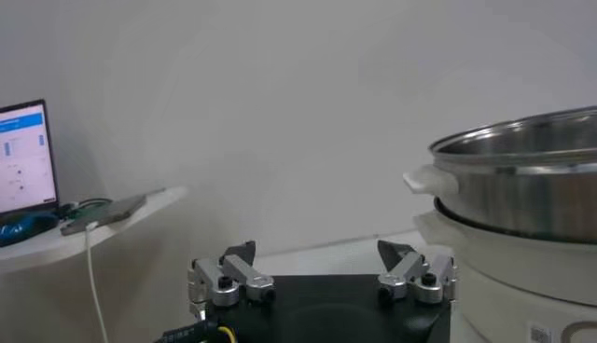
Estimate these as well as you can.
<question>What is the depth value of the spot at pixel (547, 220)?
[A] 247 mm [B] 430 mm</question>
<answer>[A]</answer>
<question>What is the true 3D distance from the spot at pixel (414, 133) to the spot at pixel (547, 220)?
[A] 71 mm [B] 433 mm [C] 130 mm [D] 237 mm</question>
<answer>[B]</answer>
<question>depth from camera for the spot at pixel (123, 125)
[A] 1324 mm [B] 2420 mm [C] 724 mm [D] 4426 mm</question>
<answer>[C]</answer>
